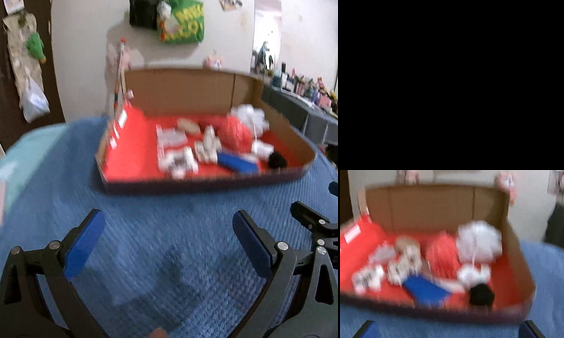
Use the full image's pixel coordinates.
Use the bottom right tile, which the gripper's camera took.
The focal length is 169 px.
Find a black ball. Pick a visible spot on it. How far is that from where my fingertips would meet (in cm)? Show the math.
Where the fingertips would meet: pixel (449, 320), depth ≈ 12.9 cm
Black ball: pixel (481, 294), depth ≈ 21.9 cm
Forward = object depth - fingertip depth = 21.9 - 12.9 = 9.0 cm
Right of the fingertips ≈ 4.3 cm
Down from the fingertips ≈ -0.9 cm
Distance = sqrt(forward^2 + right^2 + down^2) = sqrt(9.0^2 + 4.3^2 + (-0.9)^2) = 10.0 cm
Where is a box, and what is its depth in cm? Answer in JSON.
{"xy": [520, 259], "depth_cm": 23.0}
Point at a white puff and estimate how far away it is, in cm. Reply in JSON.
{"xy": [479, 241], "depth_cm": 30.1}
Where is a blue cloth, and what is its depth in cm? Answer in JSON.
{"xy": [427, 290], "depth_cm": 24.8}
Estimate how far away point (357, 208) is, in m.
1.403
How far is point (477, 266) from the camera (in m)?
0.323
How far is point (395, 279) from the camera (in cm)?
25.6
